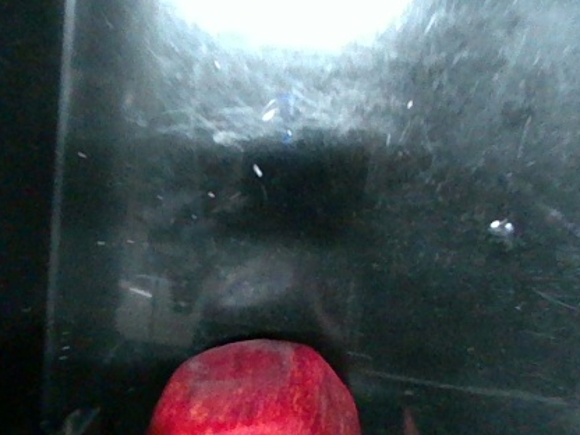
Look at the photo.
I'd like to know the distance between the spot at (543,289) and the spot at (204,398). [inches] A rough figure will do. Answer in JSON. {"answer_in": 5}
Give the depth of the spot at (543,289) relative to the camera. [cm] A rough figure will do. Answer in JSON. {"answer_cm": 19}
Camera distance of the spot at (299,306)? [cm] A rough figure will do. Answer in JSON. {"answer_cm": 19}
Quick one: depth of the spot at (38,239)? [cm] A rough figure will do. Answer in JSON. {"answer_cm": 17}
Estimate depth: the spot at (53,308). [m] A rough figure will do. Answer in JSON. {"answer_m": 0.19}
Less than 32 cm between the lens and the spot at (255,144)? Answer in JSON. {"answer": true}
